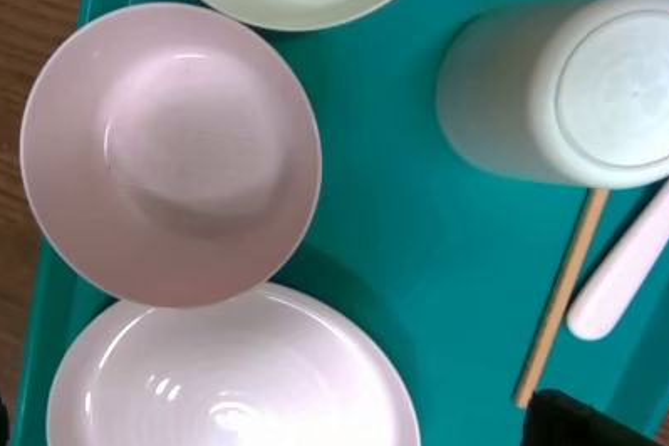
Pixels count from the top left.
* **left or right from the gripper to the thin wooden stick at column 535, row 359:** Right.
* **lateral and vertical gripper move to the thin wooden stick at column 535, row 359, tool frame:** 0.129 m to the right; 0.103 m down.
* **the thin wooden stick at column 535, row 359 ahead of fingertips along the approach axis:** 0.133 m.
